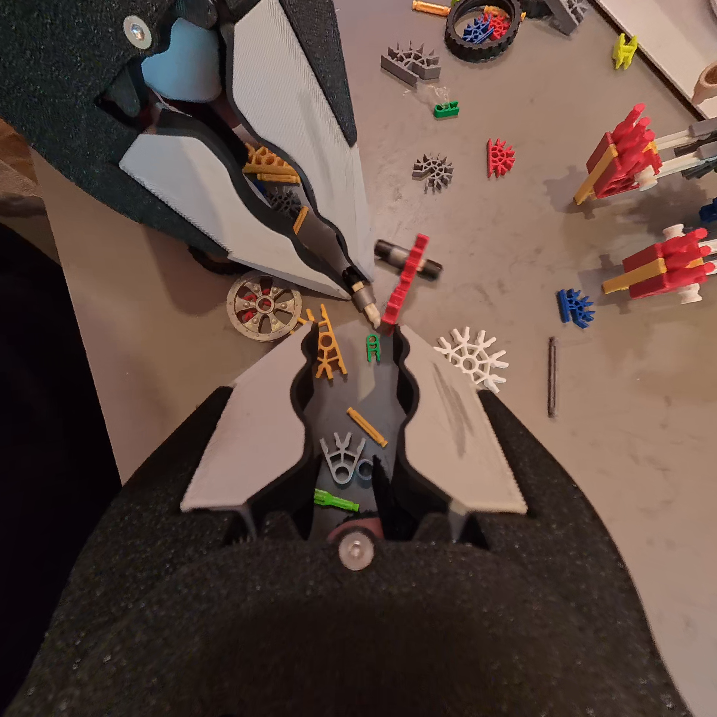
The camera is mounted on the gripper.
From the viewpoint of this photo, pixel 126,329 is 169 mm away.
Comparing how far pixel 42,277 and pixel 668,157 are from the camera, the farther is pixel 42,277.
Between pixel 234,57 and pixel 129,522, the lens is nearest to pixel 129,522.
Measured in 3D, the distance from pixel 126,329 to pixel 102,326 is 14 mm.
